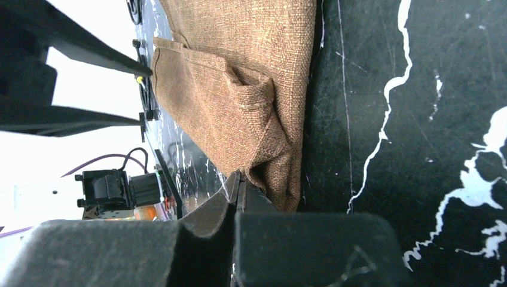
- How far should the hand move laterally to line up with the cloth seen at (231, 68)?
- Left: 0.5 cm
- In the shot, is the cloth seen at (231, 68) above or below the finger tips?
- Above
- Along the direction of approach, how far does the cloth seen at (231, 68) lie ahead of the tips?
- 5.2 cm
